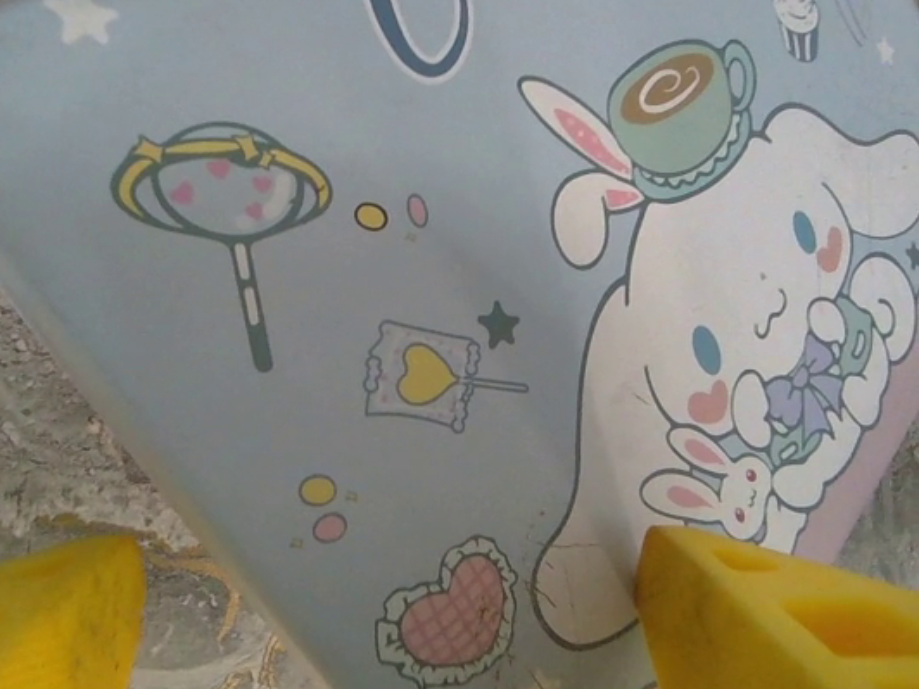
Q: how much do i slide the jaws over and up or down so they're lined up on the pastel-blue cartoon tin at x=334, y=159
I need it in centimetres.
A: left by 0.6 cm, up by 5.4 cm
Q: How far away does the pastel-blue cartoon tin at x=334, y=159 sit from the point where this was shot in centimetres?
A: roughly 7.9 cm
